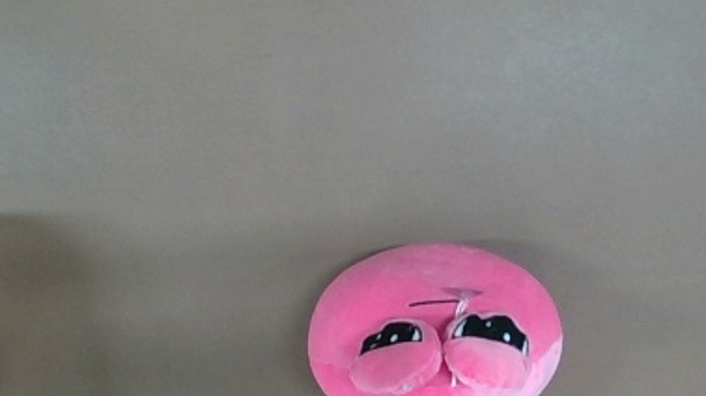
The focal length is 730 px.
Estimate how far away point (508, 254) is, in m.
0.610
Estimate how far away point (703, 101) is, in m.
0.583
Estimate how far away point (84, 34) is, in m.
0.588
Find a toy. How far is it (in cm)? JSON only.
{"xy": [434, 344], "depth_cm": 43.8}
